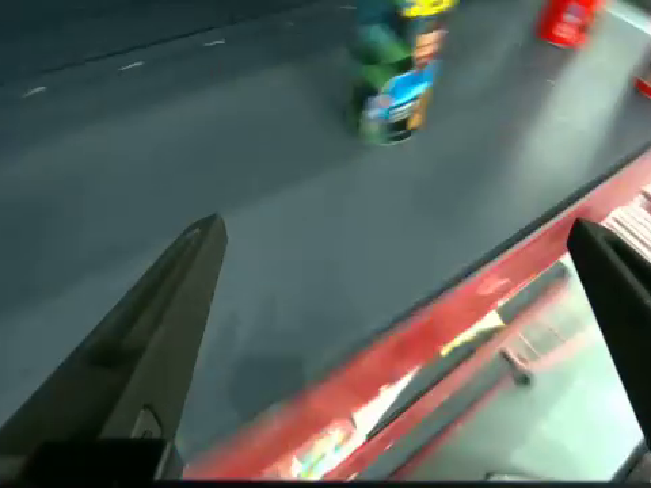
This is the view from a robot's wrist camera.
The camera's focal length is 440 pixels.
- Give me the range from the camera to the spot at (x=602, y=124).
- about 0.420 metres
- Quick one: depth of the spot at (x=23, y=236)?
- about 0.319 metres
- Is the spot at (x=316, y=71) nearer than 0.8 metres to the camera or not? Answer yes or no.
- yes
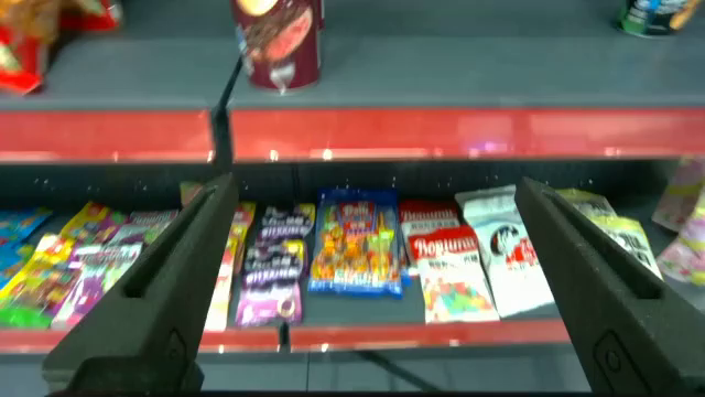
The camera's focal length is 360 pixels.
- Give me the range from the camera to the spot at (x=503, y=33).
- about 0.404 metres
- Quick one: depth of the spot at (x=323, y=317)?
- about 0.591 metres
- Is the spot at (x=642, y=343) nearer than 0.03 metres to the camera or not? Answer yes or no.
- no
